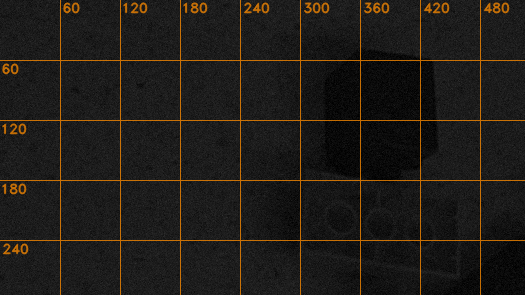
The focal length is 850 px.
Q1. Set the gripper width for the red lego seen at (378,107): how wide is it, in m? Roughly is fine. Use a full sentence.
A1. The red lego seen at (378,107) is approximately 0.04 metres in width.

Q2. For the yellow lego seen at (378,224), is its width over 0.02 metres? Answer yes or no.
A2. yes

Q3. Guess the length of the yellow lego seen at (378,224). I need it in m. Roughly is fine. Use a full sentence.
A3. The length of the yellow lego seen at (378,224) is about 0.06 metres.

